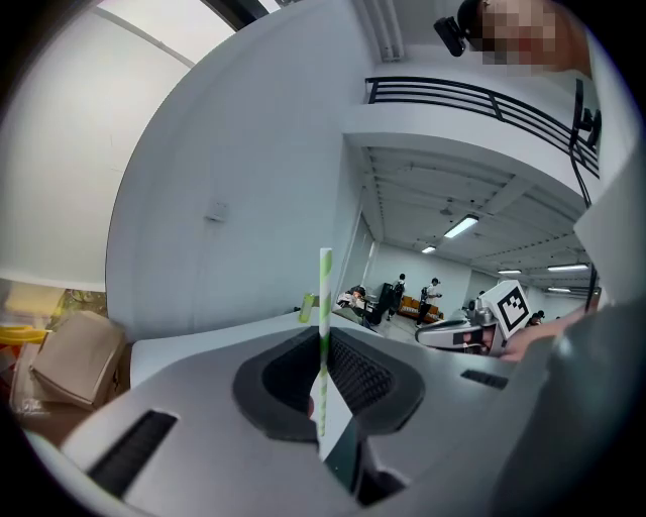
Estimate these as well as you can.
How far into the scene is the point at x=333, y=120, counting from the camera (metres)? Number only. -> 1.03
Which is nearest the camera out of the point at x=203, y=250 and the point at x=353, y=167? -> point at x=203, y=250
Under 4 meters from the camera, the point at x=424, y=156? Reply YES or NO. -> YES
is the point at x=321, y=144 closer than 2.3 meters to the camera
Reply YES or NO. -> YES
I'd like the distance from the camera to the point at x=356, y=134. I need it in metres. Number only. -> 1.21
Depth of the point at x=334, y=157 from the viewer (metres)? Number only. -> 1.23
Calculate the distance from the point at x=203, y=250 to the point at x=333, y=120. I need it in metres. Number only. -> 1.37
